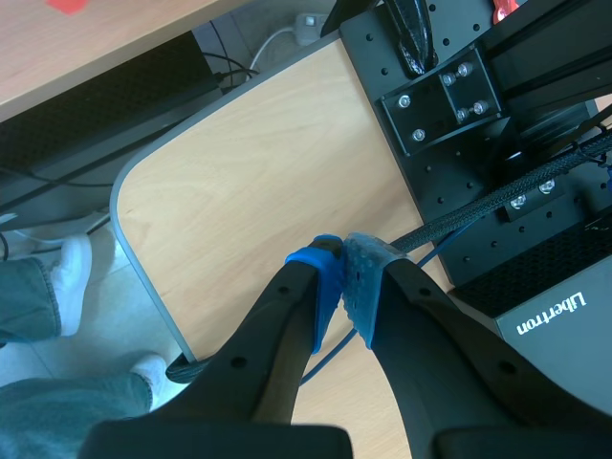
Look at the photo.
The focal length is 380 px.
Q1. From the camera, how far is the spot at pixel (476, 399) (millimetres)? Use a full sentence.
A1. Measured from the camera, the spot at pixel (476, 399) is 65 mm away.

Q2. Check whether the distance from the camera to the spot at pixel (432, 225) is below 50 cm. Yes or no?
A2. Yes.

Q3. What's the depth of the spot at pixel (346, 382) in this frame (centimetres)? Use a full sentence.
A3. The spot at pixel (346, 382) appears at a camera distance of 35.1 cm.

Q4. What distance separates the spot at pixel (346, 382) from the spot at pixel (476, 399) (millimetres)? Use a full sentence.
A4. The straight-line distance between the spot at pixel (346, 382) and the spot at pixel (476, 399) is 306 mm.

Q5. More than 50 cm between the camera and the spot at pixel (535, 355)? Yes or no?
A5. No.

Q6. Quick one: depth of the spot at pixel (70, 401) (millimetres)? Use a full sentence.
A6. From where the picture was taken, the spot at pixel (70, 401) is about 640 mm away.

